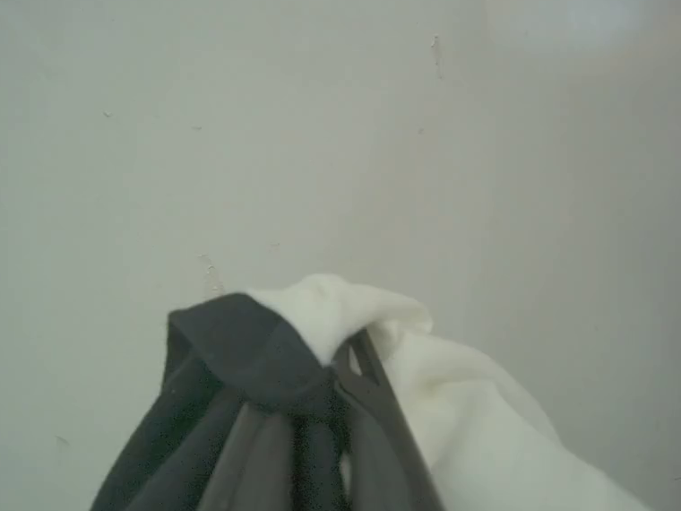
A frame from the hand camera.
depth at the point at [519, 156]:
0.579 m.
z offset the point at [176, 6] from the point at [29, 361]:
0.062 m.
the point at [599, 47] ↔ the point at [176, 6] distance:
0.568 m.
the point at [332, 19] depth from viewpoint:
0.478 m.
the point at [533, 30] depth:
0.581 m.
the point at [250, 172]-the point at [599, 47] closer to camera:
The point at [250, 172].
